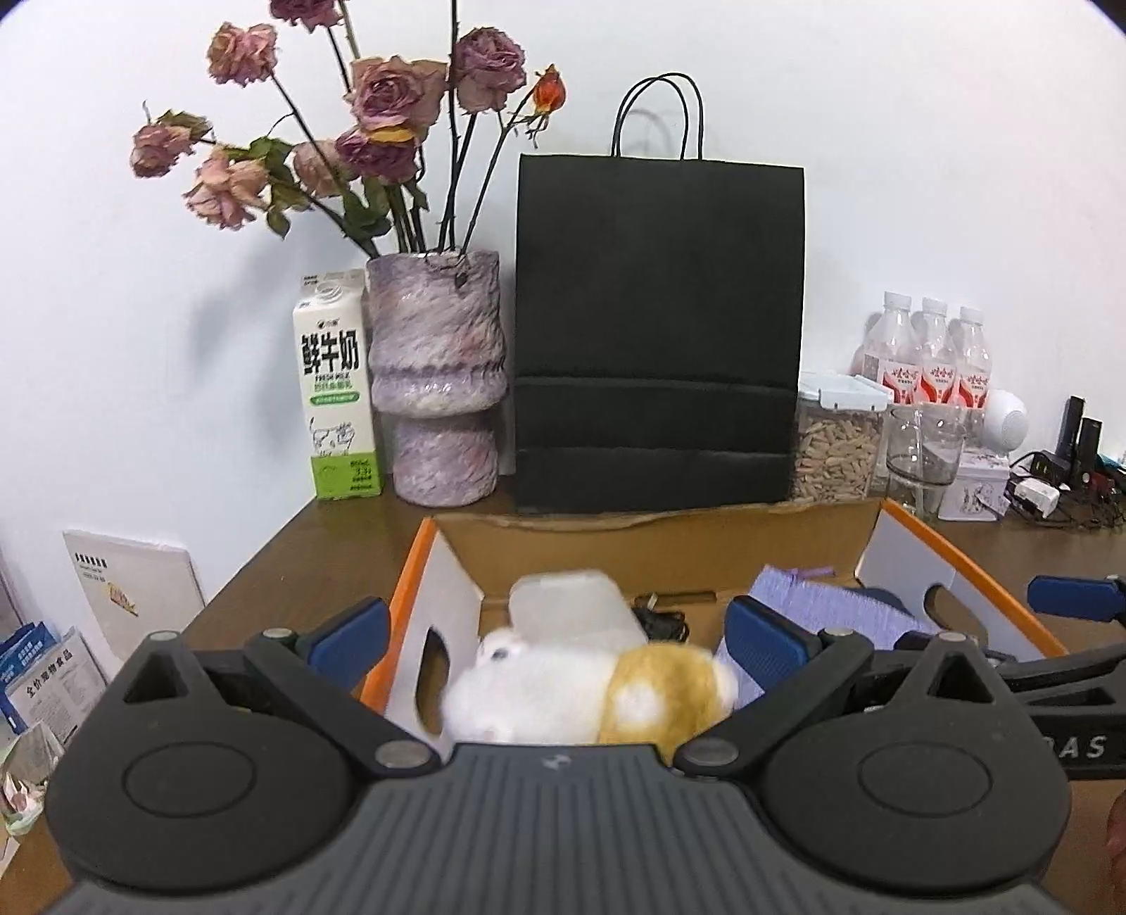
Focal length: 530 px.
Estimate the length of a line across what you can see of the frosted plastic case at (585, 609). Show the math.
Actual size ≈ 7.2 cm
Edge pixels: (509, 601), (633, 615)
Size in the image = √((633 - 509)² + (615 - 601)²) = 125 px
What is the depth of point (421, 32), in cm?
42.9
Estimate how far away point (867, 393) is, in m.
0.437
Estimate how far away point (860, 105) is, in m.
0.423
